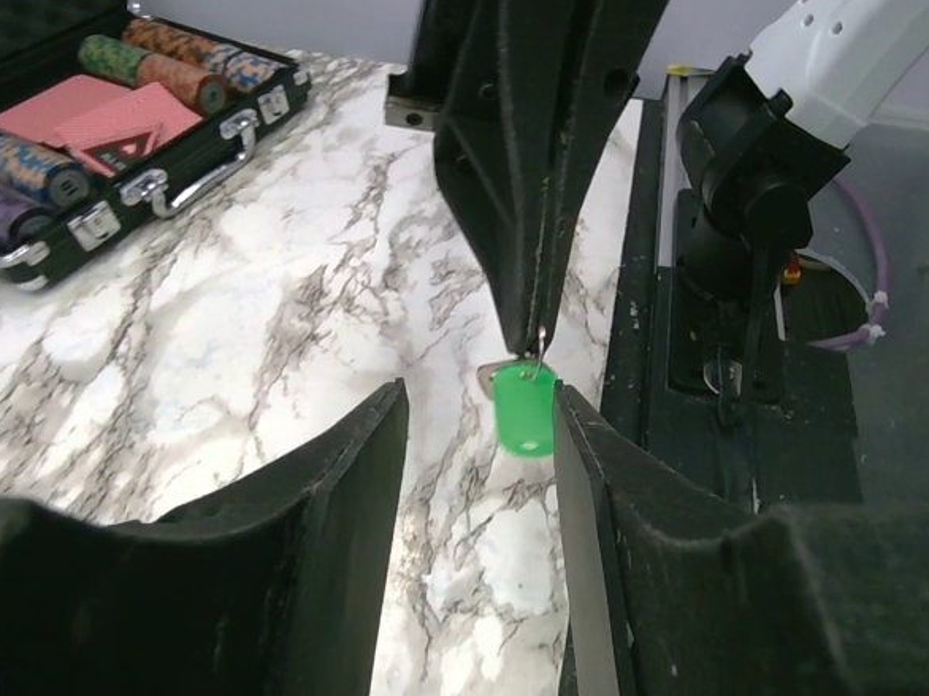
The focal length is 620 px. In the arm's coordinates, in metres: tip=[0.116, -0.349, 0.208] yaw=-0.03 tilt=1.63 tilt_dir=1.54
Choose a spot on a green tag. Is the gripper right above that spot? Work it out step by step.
Green tag: at (523, 386)
Spot straight below the gripper: (482, 643)
Offset right in the image ~ 0.013 m
Offset up in the image ~ 0.027 m
Image right, in the arm's axes = (cos(yaw), sin(yaw)) = (cos(-0.03), sin(-0.03)) = (1.000, -0.030)
Image up, in the arm's axes = (-sin(yaw), cos(yaw)) = (0.030, 1.000)
Move = offset right * image right + offset up * image up = 0.013 * (1.000, -0.030) + 0.027 * (0.030, 1.000) = (0.014, 0.027) m
Target = tip + move = (0.116, -0.349) + (0.014, 0.027) = (0.130, -0.322) m
Length of the move = sqrt(0.014**2 + 0.027**2) = 0.030 m
Lined up (within 0.02 m)? 0.030 >= 0.02, so no
